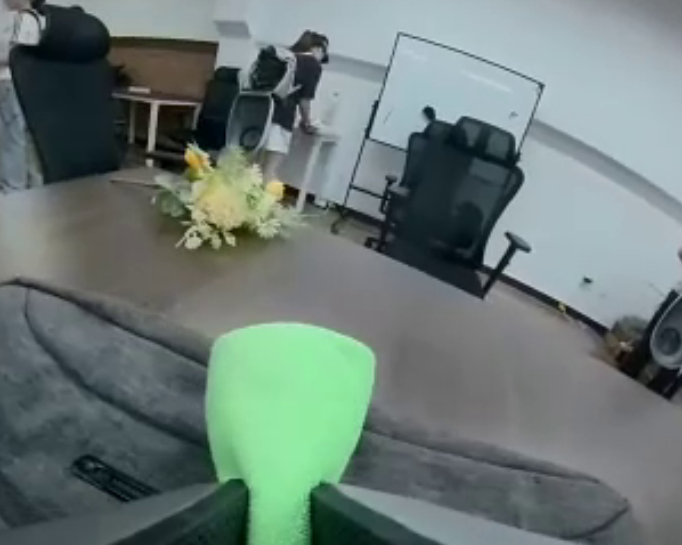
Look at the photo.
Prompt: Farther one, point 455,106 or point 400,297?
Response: Point 455,106

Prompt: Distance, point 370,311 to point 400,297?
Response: 7.5 centimeters

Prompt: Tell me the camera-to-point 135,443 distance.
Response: 12.6 centimeters

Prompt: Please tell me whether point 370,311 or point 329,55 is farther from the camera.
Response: Point 329,55

